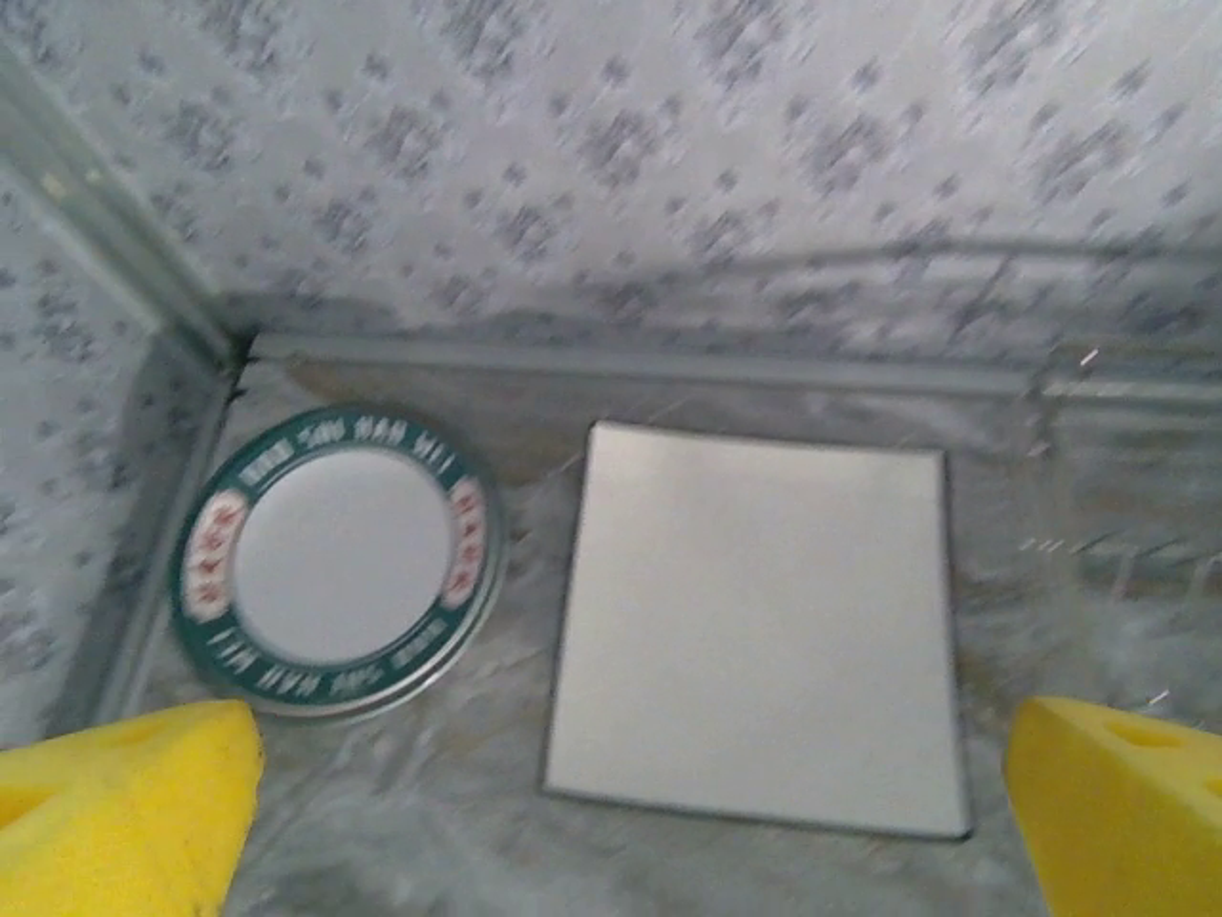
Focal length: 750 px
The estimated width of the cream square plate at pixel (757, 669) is 22.3 cm.
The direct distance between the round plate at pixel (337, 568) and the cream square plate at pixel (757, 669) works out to 25.2 cm.
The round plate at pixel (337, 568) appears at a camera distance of 44.0 cm.
